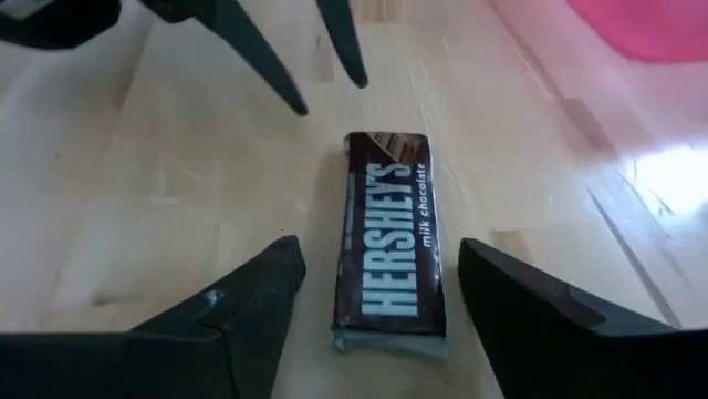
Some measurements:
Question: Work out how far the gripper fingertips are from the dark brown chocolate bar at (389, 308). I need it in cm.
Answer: 2.2 cm.

